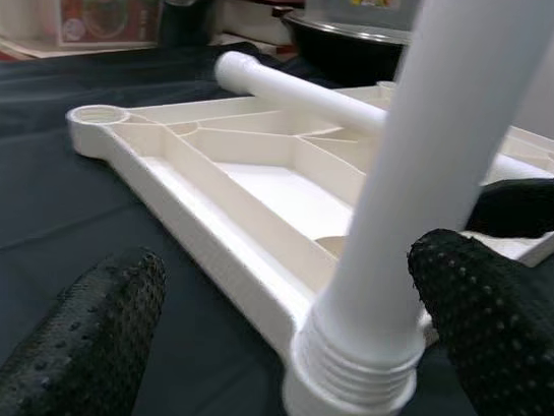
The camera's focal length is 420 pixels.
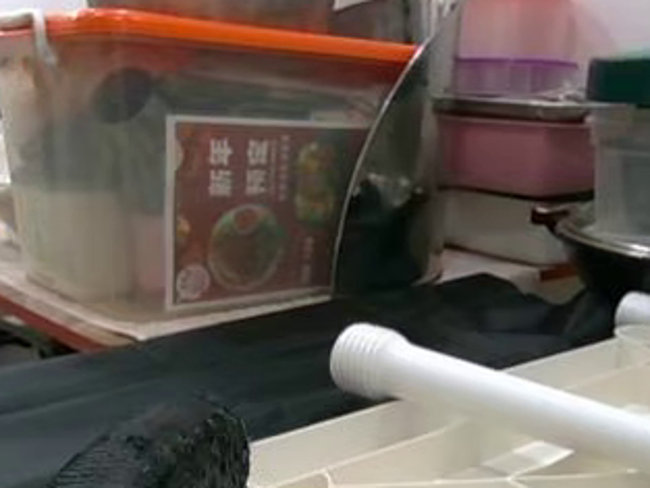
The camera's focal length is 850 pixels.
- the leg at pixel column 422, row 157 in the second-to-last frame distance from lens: 12.2 centimeters.
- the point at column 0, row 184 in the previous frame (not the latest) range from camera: 31.4 centimeters.
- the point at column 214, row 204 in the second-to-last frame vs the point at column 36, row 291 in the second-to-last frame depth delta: 9.6 centimeters.
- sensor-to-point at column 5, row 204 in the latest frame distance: 112.2 centimeters.
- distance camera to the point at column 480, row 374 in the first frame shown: 7.4 centimeters.
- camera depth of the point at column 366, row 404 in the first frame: 15.9 centimeters.
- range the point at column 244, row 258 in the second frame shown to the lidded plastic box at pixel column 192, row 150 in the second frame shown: 12.1 centimeters.
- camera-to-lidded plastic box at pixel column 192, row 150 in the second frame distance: 81.6 centimeters.
